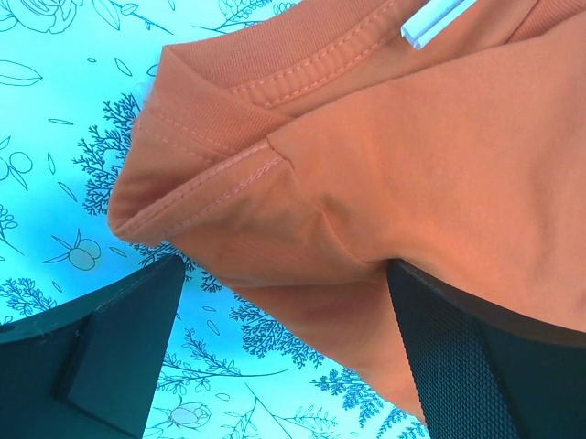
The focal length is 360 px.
How much is the distance from the surface at <229, 389> to the surface at <152, 120>? Reply in plain English.
Best guess: 127 mm.

How far off is the surface at <536, 214> from whoever took this picture? Reply in plain English.
It's roughly 150 mm from the lens.

What's the z-distance of the surface at <281, 202> from the camera? Reply in plain English.
About 136 mm from the camera.

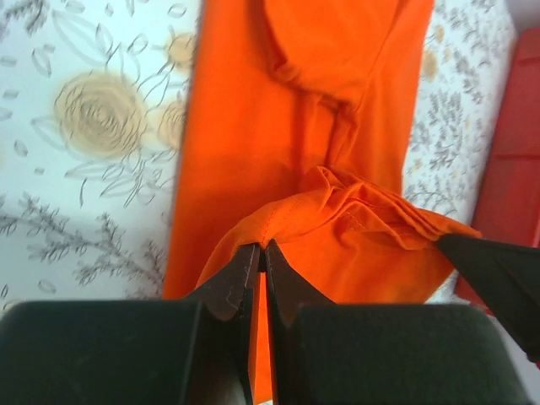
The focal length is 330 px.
How much is the distance from the surface at <272, 119> to the surface at <209, 253>? Reply in plain English.
Best guess: 91 mm.

How far off is the surface at <327, 115> from whoever took this picture? Reply in plain English.
It's roughly 241 mm from the lens.

What's the z-distance of the surface at <390, 128> from the camera? Reply in plain English.
About 268 mm from the camera.

